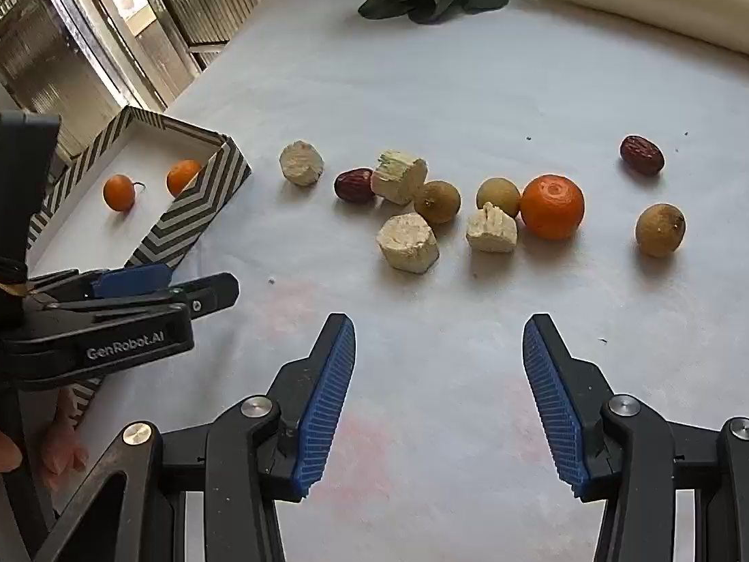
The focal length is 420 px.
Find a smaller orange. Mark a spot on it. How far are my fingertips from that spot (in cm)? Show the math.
Where the fingertips would meet: at (435, 334), depth ≈ 12.9 cm
Smaller orange: at (551, 204), depth ≈ 20.2 cm
Ahead = object depth − fingertip depth = 20.2 − 12.9 = 7.3 cm
Right of the fingertips ≈ 5.8 cm
Down from the fingertips ≈ -4.3 cm
Straight-line distance = √(ahead² + right² + down²) = √(7.3² + 5.8² + (-4.3)²) = 10.3 cm
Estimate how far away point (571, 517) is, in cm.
13.7
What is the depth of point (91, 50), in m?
1.28
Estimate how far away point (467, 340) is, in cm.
19.5
